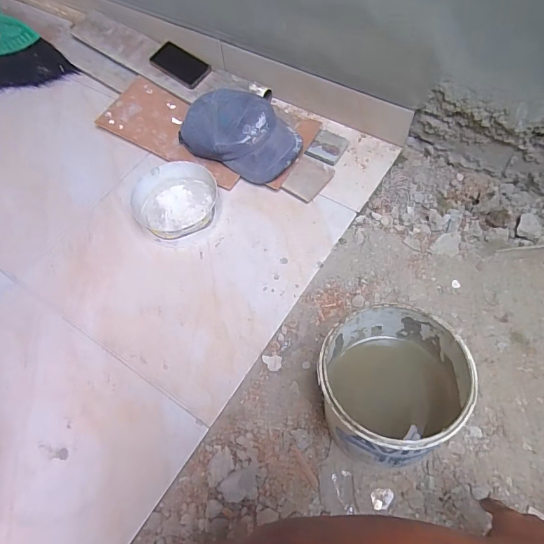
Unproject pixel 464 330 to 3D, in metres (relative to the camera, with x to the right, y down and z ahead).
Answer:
(0.325, 0.098, 0.677)

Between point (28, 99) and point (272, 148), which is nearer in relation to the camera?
point (272, 148)

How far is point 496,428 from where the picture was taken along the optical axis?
60.6cm

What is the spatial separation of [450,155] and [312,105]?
1.093 feet

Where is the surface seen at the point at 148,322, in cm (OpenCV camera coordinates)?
(-22.5, 9.2, 73.3)

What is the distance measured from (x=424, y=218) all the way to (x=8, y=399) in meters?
0.821

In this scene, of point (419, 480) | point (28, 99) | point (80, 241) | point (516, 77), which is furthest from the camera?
point (28, 99)

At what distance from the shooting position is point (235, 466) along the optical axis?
614mm

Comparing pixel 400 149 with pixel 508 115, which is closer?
pixel 508 115

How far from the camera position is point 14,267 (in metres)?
0.792

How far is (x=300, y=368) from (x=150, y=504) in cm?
30.5

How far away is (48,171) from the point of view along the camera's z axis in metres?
0.922

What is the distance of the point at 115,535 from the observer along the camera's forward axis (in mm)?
584

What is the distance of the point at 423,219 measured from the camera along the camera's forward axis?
0.807m

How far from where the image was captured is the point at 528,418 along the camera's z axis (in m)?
0.606

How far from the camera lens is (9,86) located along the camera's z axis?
1028mm

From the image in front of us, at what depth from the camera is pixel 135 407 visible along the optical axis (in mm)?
667

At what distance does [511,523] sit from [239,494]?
1.197 ft

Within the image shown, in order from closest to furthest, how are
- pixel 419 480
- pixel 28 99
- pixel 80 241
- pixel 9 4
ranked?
pixel 419 480, pixel 80 241, pixel 28 99, pixel 9 4

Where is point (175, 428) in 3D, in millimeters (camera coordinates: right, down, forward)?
(-156, 252, 650)

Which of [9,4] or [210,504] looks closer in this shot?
[210,504]

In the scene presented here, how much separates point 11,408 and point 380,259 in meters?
0.692

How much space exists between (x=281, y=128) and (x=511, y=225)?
494 millimetres
